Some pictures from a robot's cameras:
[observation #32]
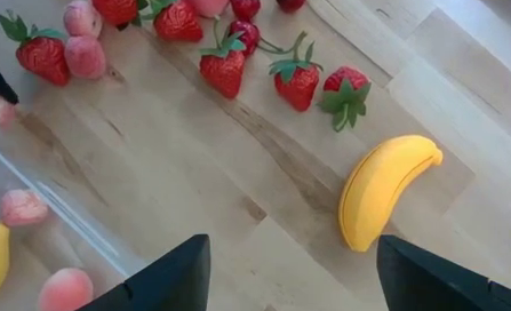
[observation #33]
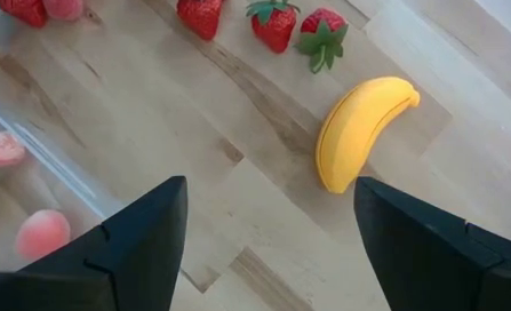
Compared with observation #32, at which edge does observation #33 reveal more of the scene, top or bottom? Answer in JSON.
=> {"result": "bottom"}
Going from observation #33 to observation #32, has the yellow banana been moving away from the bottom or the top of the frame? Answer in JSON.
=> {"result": "the top"}
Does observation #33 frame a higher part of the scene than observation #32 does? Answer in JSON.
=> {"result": "no"}
